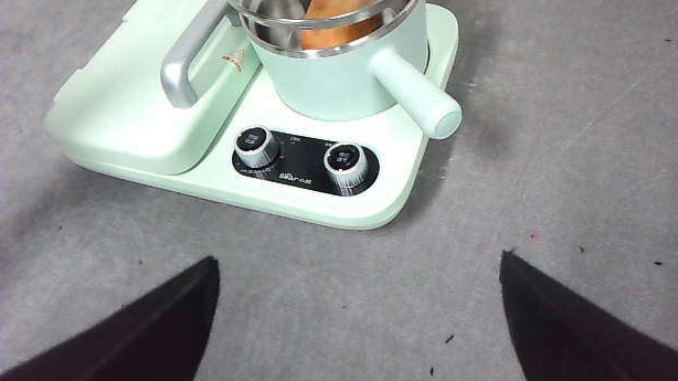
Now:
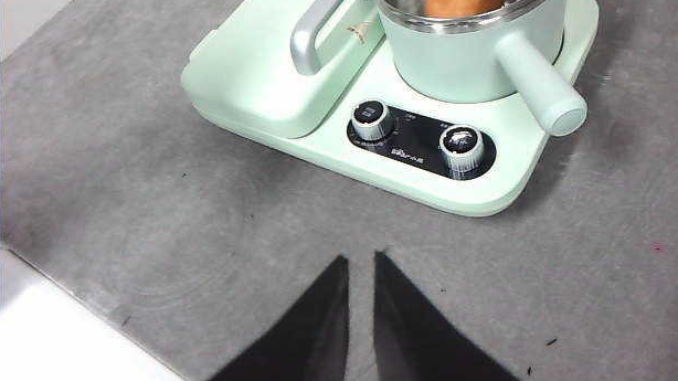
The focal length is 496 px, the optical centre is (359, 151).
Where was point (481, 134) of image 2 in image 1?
[363, 149]
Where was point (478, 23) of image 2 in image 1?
[349, 44]
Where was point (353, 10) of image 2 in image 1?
[227, 38]
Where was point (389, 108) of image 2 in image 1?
[272, 133]
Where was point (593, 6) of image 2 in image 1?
[452, 19]
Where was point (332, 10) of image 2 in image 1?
[204, 40]
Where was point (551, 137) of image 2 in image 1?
[430, 143]
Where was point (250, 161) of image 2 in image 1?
[133, 204]
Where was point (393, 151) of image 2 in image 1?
[281, 176]
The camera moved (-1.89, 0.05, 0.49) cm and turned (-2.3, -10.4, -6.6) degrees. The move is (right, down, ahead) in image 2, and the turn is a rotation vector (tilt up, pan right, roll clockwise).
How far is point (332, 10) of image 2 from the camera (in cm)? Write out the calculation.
Same point in image 1: (204, 40)
Lens distortion: small
With the camera's turn undone = (204, 40) rotated by (2.3, 10.4, 6.6) degrees = (312, 12)
Parallax in x = 312 - 332 = -20 px
Pixels from centre = 312 - 359 = -47 px
Depth = (focal length * move right - pixels from centre * move ahead) / parallax = (496 * (-1.89) - (-47) * 0.49) / (-20) = (-937.44 - (-23.03)) / (-20) = -914.41 / (-20) = 45.7 cm
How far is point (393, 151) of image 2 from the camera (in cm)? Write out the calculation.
Same point in image 1: (281, 176)
Lens distortion: small
With the camera's turn undone = (281, 176) rotated by (2.3, 10.4, 6.6) degrees = (370, 152)
Parallax in x = 370 - 393 = -23 px
Pixels from centre = 370 - 359 = 11 px
Depth = (focal length * move right - pixels from centre * move ahead) / parallax = (496 * (-1.89) - 11 * 0.49) / (-23) = (-937.44 - 5.39) / (-23) = -942.83 / (-23) = 41.0 cm
